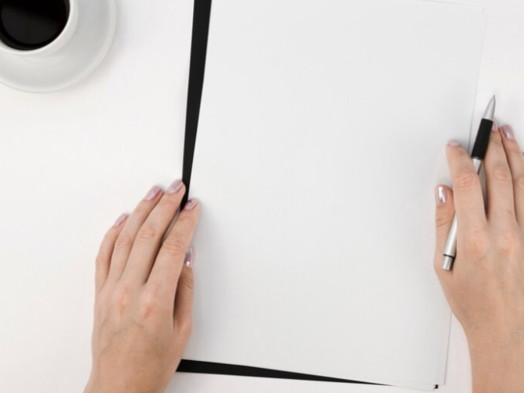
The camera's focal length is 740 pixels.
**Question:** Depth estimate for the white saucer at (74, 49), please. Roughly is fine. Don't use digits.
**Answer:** twenty-two inches

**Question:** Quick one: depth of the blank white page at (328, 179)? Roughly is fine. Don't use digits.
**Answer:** twenty-three inches

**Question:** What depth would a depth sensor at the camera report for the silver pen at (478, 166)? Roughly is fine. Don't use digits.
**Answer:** twenty-three inches

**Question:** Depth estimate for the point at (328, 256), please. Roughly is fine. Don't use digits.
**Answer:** twenty-four inches

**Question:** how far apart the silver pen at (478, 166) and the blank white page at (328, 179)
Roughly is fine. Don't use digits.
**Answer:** five inches

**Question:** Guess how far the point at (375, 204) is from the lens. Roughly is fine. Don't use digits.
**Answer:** twenty-four inches

